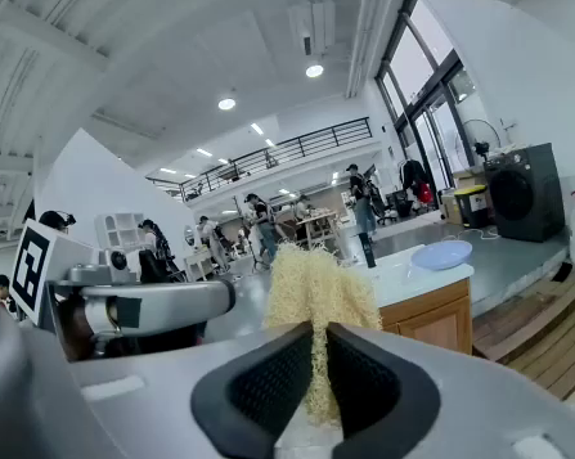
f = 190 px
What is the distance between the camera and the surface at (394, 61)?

343.2 cm

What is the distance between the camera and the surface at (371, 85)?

476.0 cm

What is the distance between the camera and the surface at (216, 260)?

550.1 cm

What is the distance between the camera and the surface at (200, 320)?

10.9 cm

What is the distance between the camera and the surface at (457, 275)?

46.8 cm

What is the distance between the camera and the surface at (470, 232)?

179.0 cm

